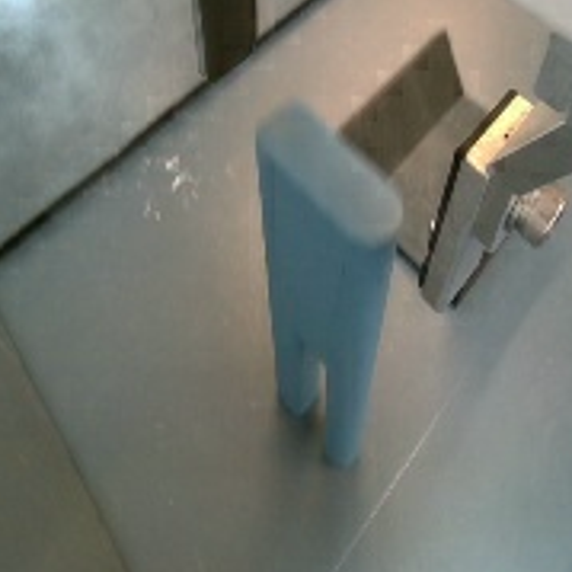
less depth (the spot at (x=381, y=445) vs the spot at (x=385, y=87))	spot at (x=381, y=445)
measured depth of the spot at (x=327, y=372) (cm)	21.1
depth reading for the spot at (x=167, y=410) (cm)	28.5
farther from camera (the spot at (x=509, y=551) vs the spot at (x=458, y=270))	spot at (x=509, y=551)
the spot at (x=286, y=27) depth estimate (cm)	42.3
